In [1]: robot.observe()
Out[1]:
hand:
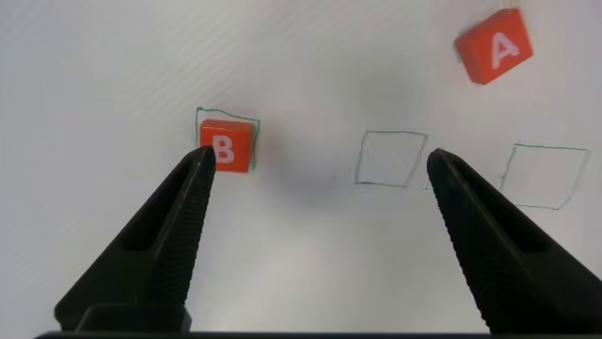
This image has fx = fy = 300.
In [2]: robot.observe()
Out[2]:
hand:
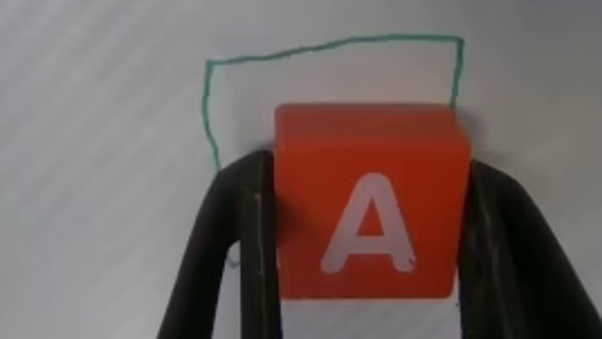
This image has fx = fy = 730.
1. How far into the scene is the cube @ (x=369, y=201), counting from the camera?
It's roughly 112 millimeters from the lens.
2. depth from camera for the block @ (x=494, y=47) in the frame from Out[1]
Around 167 millimeters.
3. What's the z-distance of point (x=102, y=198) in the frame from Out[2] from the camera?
Around 129 millimeters.
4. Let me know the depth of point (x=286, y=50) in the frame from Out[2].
Its depth is about 119 millimeters.
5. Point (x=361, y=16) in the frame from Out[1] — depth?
Its depth is about 173 millimeters.
